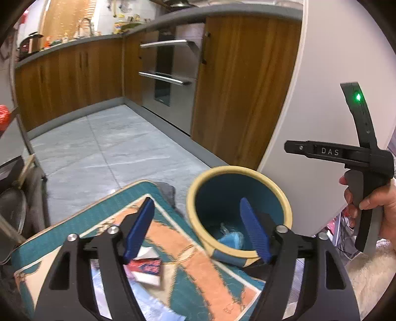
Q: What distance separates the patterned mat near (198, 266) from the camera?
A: 9.2 in
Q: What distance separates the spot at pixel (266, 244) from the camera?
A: 2.6 in
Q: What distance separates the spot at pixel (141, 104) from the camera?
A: 44.6 in
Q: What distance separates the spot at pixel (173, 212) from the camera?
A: 12.7 in
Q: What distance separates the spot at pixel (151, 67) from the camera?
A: 33.1 in
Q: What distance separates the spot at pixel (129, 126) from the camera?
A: 42.3 in
